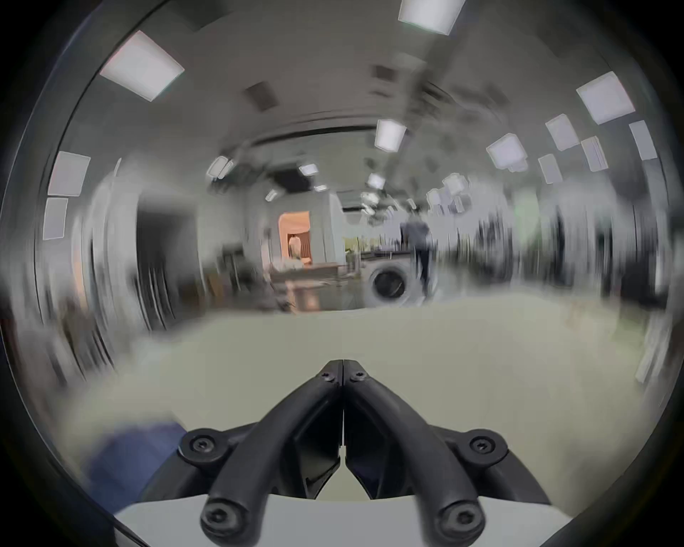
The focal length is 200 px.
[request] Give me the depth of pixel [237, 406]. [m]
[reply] 0.350 m
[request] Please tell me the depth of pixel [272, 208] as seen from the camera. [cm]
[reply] 698.8 cm
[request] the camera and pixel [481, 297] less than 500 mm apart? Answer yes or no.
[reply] no
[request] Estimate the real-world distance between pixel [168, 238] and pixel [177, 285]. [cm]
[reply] 143.9 cm
